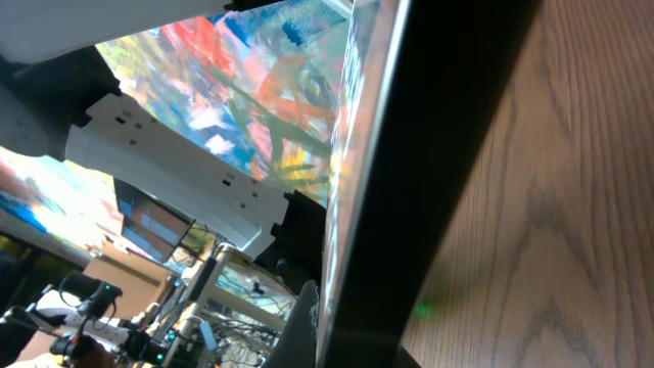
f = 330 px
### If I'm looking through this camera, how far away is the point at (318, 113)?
40.1 inches

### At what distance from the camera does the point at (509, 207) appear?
12.7 inches

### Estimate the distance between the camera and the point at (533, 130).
13.8 inches

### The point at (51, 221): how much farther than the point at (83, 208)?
28.7 inches

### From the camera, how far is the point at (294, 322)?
2.8 inches

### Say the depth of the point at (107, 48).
42.8 inches

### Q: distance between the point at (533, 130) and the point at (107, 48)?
49.4 inches

